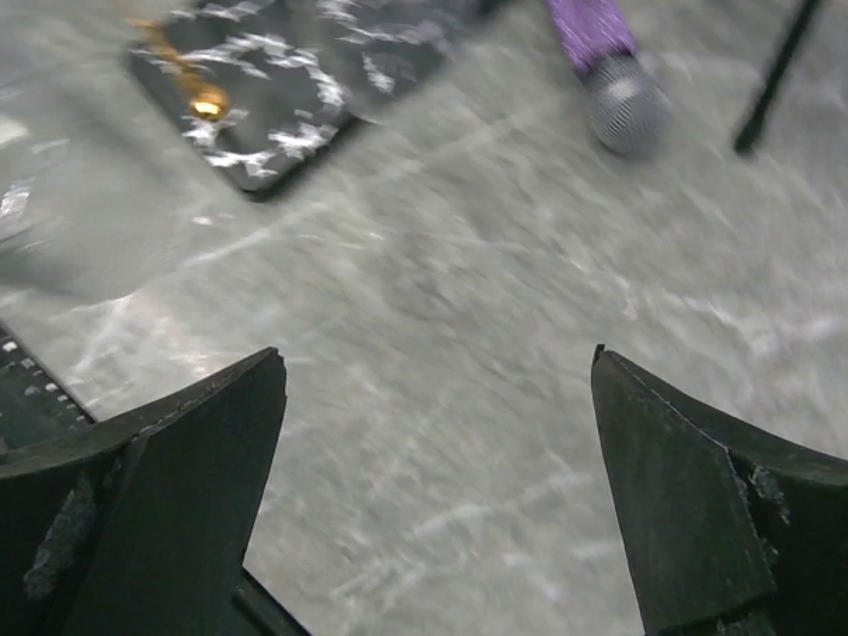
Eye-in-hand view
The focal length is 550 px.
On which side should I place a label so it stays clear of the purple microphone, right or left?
left

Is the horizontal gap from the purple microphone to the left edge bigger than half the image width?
yes

